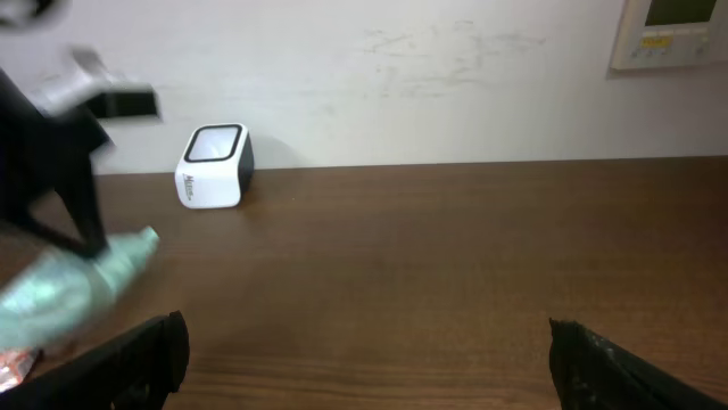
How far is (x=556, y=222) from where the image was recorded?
452mm

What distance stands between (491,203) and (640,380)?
45.8cm

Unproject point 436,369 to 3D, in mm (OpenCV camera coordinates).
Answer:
(58, 128, 284)

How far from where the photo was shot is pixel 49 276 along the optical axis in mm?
241

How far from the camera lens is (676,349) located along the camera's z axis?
28.7 cm

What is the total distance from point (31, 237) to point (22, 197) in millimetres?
28

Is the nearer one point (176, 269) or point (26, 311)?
point (26, 311)

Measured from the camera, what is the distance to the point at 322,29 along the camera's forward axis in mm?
547

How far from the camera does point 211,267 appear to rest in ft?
1.365

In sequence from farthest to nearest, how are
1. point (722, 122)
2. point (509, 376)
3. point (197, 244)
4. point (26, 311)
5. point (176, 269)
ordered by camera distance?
point (722, 122) > point (197, 244) > point (176, 269) > point (509, 376) > point (26, 311)

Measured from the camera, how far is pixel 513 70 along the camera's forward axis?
561 millimetres

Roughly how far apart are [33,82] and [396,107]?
0.604 metres

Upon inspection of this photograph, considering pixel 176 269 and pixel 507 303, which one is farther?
pixel 176 269

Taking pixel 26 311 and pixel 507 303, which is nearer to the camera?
pixel 26 311

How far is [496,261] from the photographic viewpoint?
1.293 feet

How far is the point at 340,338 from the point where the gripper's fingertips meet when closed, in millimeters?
236

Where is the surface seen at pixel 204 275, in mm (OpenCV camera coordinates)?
(-171, 78, 402)

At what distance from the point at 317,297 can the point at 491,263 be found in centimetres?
18.6

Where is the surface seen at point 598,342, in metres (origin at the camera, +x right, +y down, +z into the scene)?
(0.051, 0.030, 0.078)

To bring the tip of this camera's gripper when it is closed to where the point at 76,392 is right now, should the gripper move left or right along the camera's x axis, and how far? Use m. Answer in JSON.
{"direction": "left", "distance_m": 0.048}

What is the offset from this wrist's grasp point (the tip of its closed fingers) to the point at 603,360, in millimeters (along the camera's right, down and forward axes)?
(50, -3, -20)

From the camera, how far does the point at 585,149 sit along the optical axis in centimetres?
61.3

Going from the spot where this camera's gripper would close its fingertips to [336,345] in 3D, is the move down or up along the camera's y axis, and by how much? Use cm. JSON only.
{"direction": "down", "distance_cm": 8.4}

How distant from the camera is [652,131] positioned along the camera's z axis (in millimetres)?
594

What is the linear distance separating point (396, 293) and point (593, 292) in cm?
18.5

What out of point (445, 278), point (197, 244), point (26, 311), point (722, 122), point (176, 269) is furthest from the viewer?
point (722, 122)

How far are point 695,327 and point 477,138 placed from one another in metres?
0.384
